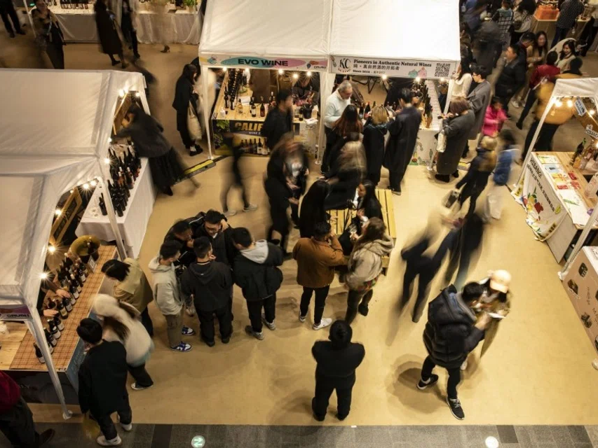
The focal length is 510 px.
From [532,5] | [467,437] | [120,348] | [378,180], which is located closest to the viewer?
[120,348]

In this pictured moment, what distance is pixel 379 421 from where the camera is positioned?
4.80m

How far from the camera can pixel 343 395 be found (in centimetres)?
446

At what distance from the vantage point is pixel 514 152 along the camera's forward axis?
6.11 meters

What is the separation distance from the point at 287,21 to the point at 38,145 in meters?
3.80

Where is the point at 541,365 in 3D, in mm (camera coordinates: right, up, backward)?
(2502, -1464, -5317)

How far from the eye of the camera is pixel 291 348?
17.6 ft

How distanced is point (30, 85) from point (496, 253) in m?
5.78

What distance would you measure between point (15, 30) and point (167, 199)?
7071 millimetres

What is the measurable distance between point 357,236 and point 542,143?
12.2 feet

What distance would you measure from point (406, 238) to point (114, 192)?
3623mm

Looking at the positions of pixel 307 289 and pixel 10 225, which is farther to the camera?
pixel 307 289

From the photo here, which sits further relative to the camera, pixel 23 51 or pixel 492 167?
pixel 23 51

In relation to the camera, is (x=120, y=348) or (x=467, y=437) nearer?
(x=120, y=348)

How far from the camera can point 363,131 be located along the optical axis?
663 centimetres

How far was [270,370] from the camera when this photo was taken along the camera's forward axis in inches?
203

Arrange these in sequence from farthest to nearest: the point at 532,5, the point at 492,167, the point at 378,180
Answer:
the point at 532,5 > the point at 378,180 > the point at 492,167

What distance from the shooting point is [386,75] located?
280 inches

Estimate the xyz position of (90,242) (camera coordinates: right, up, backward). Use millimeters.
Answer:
(-2176, -194, -5365)

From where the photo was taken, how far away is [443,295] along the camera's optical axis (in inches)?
168

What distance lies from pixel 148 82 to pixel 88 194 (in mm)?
3391

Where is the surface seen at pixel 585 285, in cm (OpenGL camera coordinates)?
(315, -68, -566)

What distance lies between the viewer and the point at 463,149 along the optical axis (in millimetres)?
7664
